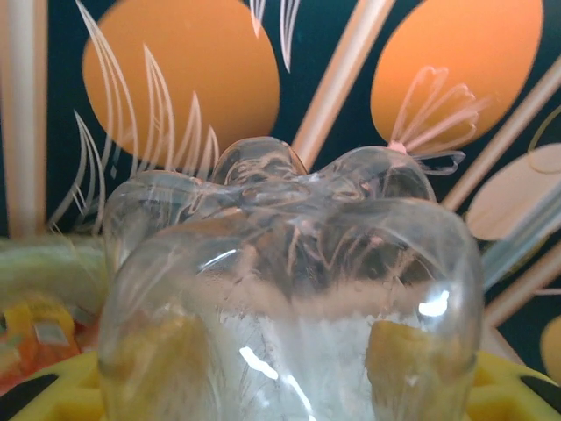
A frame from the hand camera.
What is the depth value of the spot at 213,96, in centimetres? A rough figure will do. About 43 cm
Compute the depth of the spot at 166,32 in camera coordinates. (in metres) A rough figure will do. About 0.37 m
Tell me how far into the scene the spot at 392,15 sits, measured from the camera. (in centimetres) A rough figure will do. About 42 cm
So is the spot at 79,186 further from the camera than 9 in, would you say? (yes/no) Yes
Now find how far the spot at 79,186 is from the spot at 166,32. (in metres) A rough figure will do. About 0.23 m
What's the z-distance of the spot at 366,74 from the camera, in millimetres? About 463 mm
